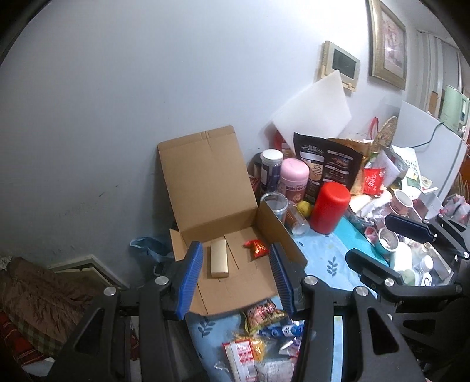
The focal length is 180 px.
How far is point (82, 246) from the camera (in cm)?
54.5
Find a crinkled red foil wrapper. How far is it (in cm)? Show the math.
Position in the image: (256, 248)
Endpoints: (249, 240), (263, 256)
Apparent size = √((263 - 249)² + (256 - 240)²) = 21 px
Real size ≈ 6.0 cm
Distance from the camera = focal length × real size / apparent size = 180 × 6.0 / 21 = 51.4 cm
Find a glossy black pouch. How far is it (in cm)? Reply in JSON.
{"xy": [326, 164], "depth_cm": 51.9}
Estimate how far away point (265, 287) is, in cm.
42.1
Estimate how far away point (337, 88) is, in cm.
49.0
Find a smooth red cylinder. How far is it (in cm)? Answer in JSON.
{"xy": [330, 207], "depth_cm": 46.0}
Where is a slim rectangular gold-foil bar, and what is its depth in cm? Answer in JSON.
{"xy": [219, 261], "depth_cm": 43.8}
